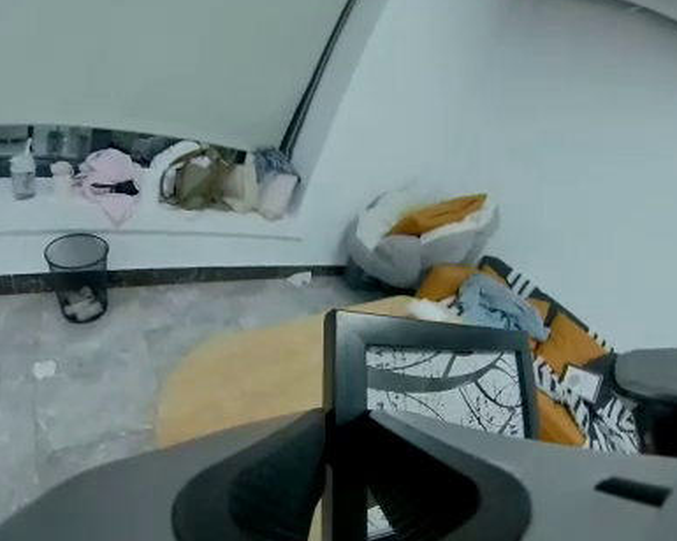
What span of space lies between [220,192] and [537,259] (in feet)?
5.789

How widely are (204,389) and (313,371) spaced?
0.668ft

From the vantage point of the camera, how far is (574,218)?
4.048 ft

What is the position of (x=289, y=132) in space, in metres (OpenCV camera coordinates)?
(-0.259, -0.732, 1.311)

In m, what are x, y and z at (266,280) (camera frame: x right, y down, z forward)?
(-0.409, 0.053, 1.475)

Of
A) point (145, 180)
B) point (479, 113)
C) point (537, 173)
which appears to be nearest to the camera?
point (145, 180)

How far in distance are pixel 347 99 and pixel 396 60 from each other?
1.147 ft

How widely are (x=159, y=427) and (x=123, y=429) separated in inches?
20.26

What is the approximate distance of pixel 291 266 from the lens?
1.529 meters

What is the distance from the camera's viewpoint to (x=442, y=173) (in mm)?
1823

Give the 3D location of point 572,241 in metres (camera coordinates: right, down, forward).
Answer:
(1.360, -0.183, 1.249)

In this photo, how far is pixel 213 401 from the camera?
0.353m

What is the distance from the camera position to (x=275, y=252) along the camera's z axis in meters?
1.402

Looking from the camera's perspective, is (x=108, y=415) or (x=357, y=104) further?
(x=357, y=104)

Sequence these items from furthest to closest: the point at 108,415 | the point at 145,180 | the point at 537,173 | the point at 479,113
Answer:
the point at 479,113, the point at 537,173, the point at 145,180, the point at 108,415

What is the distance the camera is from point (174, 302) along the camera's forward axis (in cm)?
105.3

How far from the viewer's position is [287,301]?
1402 millimetres

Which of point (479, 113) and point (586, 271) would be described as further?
point (479, 113)

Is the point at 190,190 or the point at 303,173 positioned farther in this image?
the point at 303,173

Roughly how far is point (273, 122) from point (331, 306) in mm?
1040

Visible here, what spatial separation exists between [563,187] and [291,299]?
1730 millimetres

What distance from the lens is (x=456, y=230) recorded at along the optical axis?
114.5cm

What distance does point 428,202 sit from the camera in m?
1.814
